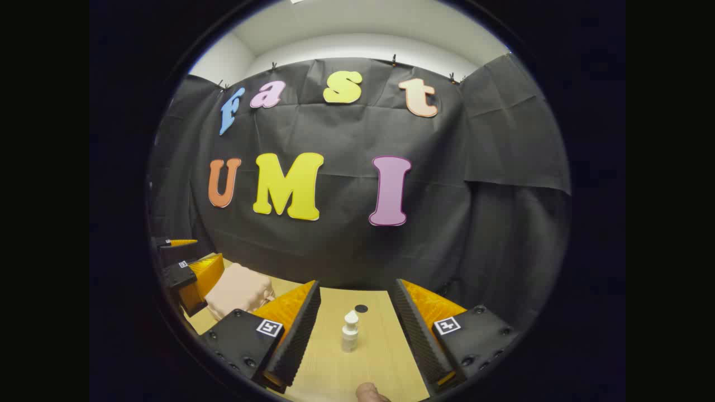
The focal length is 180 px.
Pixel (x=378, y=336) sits 53.7 centimetres from the camera.
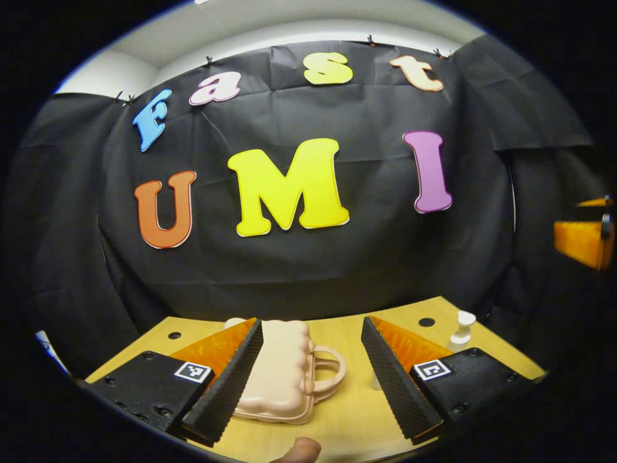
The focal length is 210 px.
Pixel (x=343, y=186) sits 54.5 centimetres from the camera.
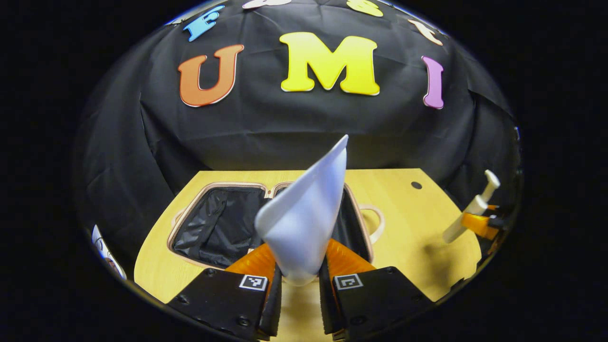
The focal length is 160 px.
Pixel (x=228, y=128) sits 47.3 centimetres from the camera.
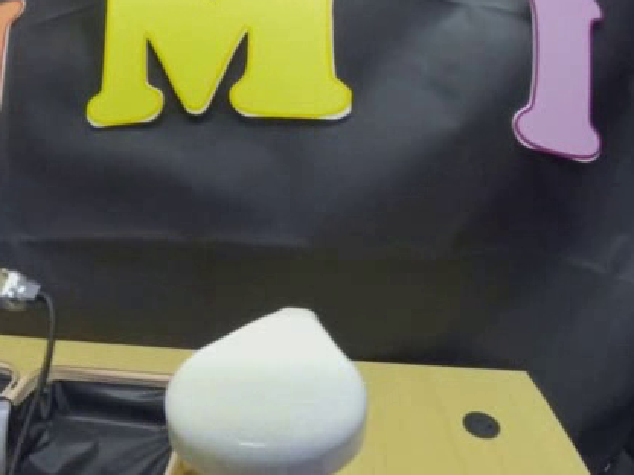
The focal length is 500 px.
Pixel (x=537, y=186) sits 70.8 centimetres from the camera.
